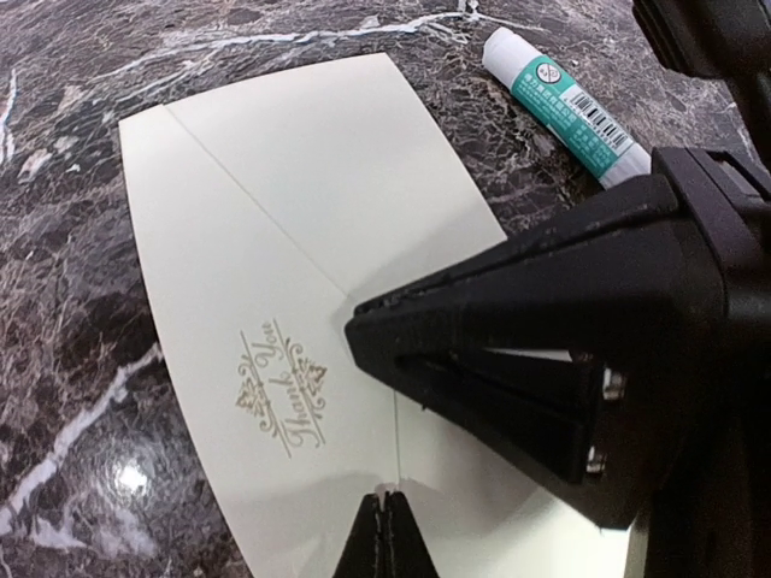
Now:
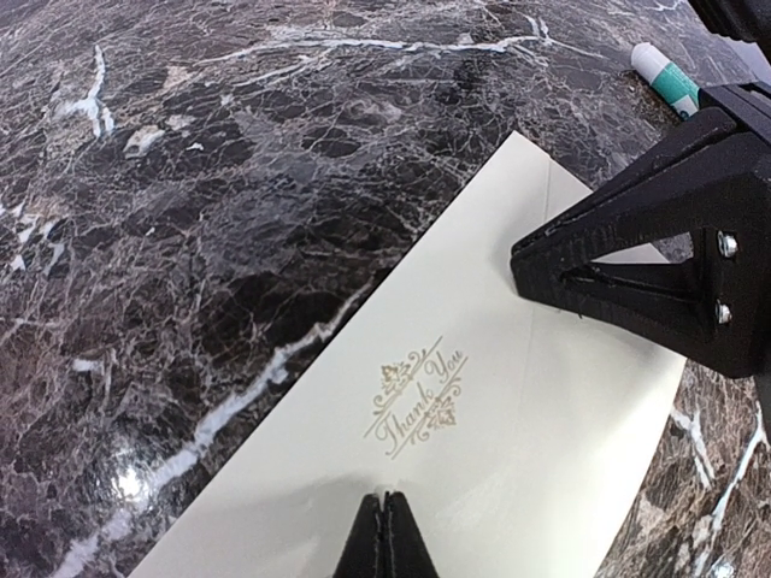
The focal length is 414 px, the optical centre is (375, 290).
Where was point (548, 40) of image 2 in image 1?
[475, 15]
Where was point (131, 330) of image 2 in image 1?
[11, 348]
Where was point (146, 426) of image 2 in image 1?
[19, 437]
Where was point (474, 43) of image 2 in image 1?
[379, 26]
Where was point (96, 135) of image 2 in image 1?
[0, 162]
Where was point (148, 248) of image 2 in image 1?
[27, 271]
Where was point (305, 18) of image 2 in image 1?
[200, 20]
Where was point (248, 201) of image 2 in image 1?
[109, 221]
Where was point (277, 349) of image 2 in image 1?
[120, 369]
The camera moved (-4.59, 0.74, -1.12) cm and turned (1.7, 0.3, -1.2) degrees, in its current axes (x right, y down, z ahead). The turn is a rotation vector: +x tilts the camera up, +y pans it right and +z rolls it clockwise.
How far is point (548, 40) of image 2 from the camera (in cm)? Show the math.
In image 1: (475, 15)
Lens distortion: too large to triangulate
Depth ≈ 19.5 cm
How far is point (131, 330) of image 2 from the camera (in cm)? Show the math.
In image 1: (11, 348)
Lens distortion: too large to triangulate
Depth ≈ 10.4 cm
